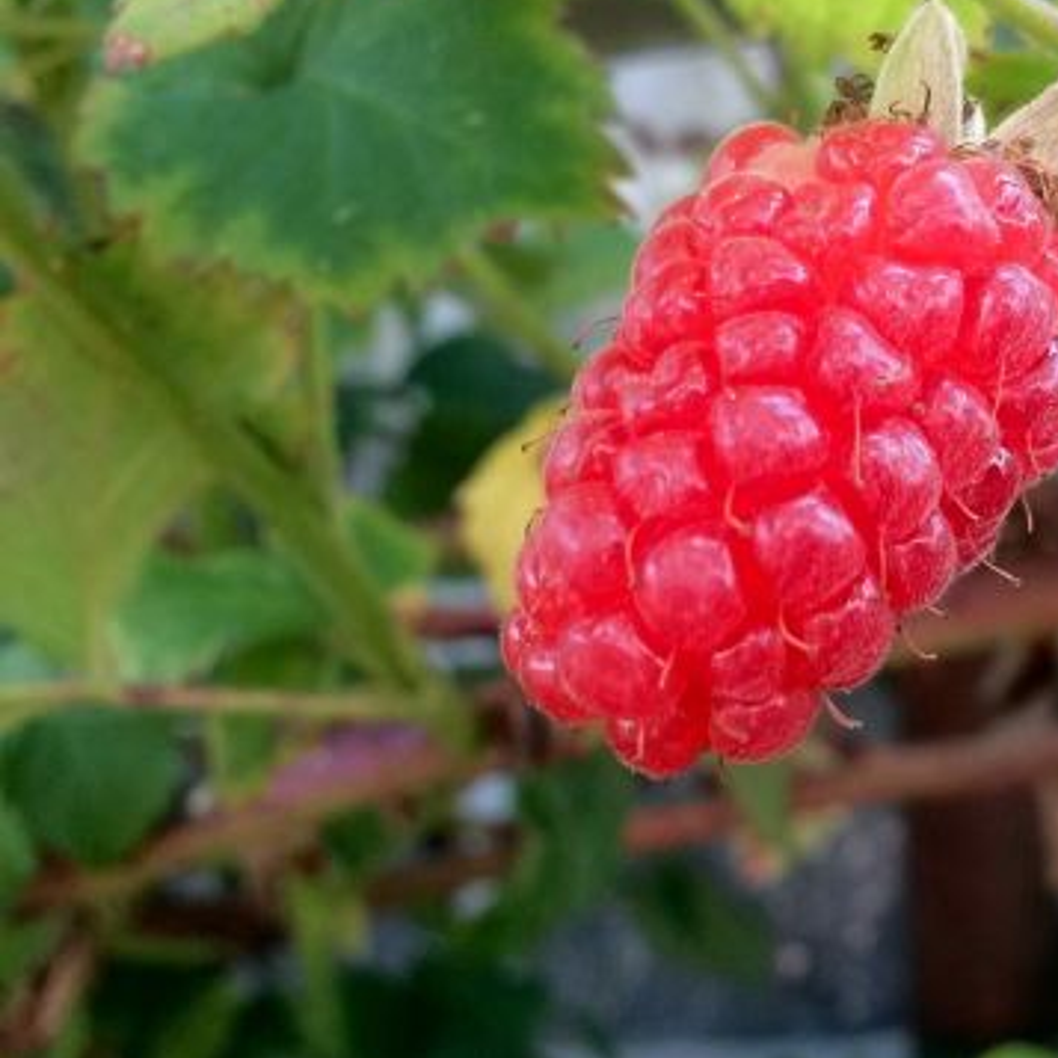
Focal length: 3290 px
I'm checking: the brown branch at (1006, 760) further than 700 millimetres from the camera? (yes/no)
No.
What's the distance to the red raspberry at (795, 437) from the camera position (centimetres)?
14.2 centimetres.
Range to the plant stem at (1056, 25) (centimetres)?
15.7 centimetres.
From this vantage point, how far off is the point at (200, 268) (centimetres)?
20.4 centimetres.
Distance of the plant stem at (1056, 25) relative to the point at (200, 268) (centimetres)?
6.8 centimetres.
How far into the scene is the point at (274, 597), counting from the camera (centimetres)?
23.7 centimetres.
